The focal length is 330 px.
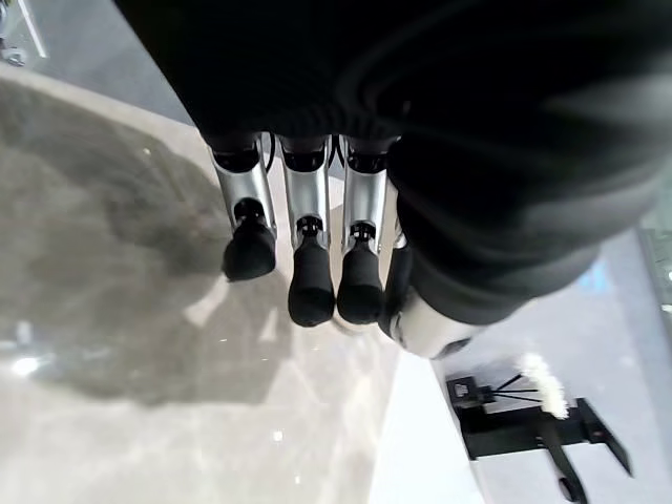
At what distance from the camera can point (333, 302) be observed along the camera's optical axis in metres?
0.13

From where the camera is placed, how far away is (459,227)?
60 mm

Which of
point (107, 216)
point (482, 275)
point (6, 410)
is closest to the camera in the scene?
point (482, 275)

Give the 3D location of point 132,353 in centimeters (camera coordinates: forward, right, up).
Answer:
(11.7, -7.4, -2.8)

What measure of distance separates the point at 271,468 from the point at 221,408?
31 mm

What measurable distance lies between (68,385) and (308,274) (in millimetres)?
86

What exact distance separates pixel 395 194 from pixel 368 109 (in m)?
0.09

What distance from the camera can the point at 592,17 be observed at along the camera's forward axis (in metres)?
0.04

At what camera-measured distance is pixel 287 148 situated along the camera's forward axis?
125 mm

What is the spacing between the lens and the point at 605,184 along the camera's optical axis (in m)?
0.04

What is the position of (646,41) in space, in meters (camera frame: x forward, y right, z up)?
(0.036, 0.034, 0.026)

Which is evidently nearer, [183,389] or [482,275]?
[482,275]

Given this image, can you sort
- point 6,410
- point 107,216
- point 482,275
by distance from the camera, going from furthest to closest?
1. point 107,216
2. point 6,410
3. point 482,275

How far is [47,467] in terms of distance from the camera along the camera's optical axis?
97 millimetres

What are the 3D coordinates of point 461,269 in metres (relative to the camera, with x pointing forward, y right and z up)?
(0.067, 0.024, 0.001)

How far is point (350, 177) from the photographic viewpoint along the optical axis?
0.13 metres

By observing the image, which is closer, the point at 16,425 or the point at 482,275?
the point at 482,275

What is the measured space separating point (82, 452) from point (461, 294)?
120mm

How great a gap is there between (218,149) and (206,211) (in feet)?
0.17

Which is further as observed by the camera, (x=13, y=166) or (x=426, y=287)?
(x=13, y=166)

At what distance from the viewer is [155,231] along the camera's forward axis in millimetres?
142

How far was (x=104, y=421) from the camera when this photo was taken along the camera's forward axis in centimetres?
10.4

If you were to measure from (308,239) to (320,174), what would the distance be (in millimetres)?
29
